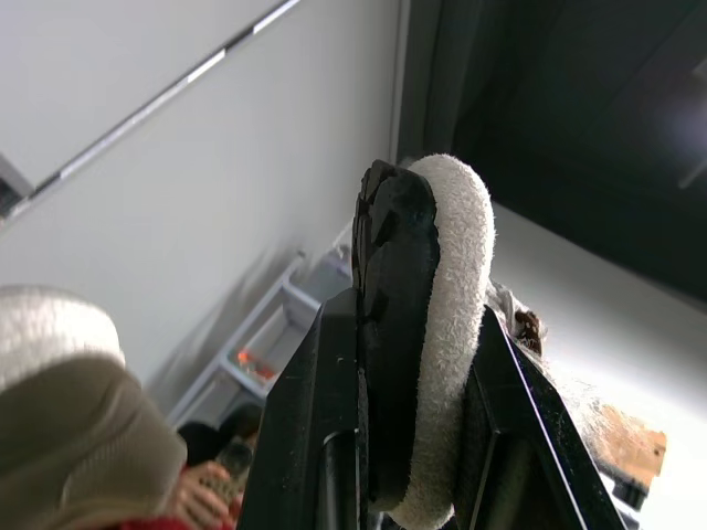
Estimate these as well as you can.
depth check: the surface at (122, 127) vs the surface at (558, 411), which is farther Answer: The surface at (122, 127).
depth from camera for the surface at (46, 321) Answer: Approx. 0.190m.
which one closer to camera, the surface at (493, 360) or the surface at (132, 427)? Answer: The surface at (493, 360).
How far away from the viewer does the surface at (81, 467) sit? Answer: Approx. 0.169m.
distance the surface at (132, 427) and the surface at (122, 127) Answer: Approx. 1.036m.
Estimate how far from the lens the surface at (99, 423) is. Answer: Approx. 0.177m.
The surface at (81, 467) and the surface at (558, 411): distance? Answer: Approx. 0.186m.
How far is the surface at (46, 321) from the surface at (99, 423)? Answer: Approx. 0.053m.
